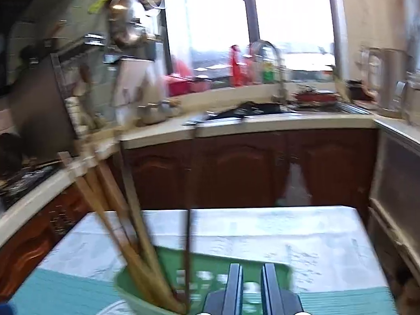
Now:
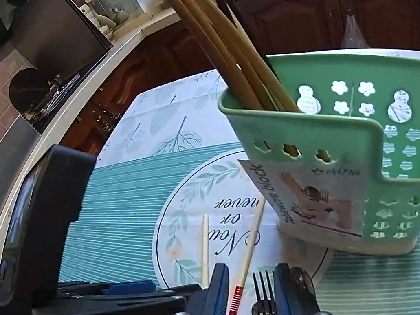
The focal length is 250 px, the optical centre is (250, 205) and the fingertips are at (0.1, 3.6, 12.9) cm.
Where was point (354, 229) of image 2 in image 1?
out of view
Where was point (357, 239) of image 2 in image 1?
out of view
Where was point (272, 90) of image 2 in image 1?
[151, 277]
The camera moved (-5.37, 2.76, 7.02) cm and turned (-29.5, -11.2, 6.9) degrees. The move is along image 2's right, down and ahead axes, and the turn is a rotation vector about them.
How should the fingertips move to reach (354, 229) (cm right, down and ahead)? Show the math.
Match in image 1: out of view, so can't triangulate
Depth ≈ 16.3 cm
Right of the camera ≈ 7.2 cm
Down from the camera ≈ 1.7 cm
Offset = (right, down, depth) - fingertips = (7.2, 1.7, 16.3) - (0.1, 3.6, 12.9) = (7.1, -1.9, 3.4) cm
Would closing now pinch that exact spot? no
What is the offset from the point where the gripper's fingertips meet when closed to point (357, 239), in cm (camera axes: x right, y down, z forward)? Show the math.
Match in image 1: out of view, so can't triangulate
Depth ≈ 17.7 cm
Right of the camera ≈ 8.1 cm
Down from the camera ≈ 2.6 cm
Offset = (right, down, depth) - fingertips = (8.1, 2.6, 17.7) - (0.1, 3.6, 12.9) = (8.0, -1.0, 4.8) cm
Would closing now pinch that exact spot? no
